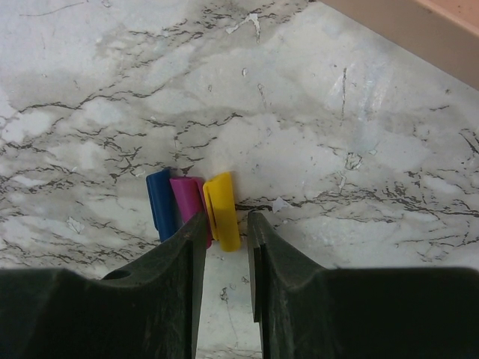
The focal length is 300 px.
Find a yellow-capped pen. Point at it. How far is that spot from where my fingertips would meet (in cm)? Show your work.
Where the fingertips would meet: pixel (227, 217), depth: about 14.9 cm
Yellow-capped pen: pixel (218, 188), depth: about 14.9 cm
Ahead = object depth - fingertip depth = 14.9 - 14.9 = 0.0 cm
Right of the fingertips: about -0.4 cm
Down from the fingertips: about -1.4 cm
Total distance = sqrt(ahead^2 + right^2 + down^2) = sqrt(0.0^2 + (-0.4)^2 + (-1.4)^2) = 1.5 cm
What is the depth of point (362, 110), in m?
0.14
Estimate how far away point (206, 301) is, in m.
0.18
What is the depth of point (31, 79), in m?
0.15
